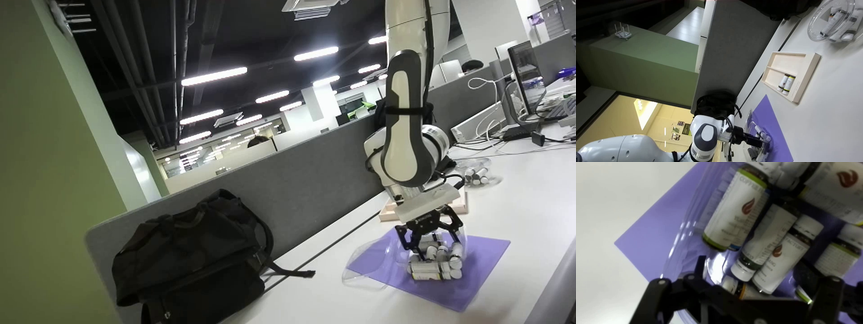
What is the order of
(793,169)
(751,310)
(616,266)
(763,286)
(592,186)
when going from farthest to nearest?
(616,266) > (592,186) > (763,286) > (793,169) > (751,310)

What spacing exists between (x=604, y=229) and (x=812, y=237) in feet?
0.703

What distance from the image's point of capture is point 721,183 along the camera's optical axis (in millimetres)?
159

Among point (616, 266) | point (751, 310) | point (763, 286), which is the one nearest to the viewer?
point (751, 310)

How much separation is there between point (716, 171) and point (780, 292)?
0.138 m

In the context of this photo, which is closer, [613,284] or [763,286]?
[763,286]

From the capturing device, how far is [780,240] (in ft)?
0.463

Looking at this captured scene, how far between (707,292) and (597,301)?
0.206 m

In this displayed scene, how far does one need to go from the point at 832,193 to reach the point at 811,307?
0.265ft

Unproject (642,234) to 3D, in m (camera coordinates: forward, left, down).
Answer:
(0.184, 0.088, -0.010)

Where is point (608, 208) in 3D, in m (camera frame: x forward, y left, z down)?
(0.181, 0.122, -0.039)

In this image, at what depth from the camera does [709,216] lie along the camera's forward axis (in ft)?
0.532

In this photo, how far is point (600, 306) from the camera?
0.219m

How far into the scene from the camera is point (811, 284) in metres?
0.131

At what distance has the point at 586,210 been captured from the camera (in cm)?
18.5

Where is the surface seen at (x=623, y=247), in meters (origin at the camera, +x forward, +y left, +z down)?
(0.191, 0.113, 0.004)

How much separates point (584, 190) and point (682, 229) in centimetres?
11.5

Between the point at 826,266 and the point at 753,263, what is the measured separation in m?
0.061

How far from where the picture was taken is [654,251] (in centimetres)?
18.8

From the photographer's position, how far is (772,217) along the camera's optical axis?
0.135 metres

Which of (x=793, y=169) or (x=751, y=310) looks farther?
(x=793, y=169)

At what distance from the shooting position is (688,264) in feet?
0.616
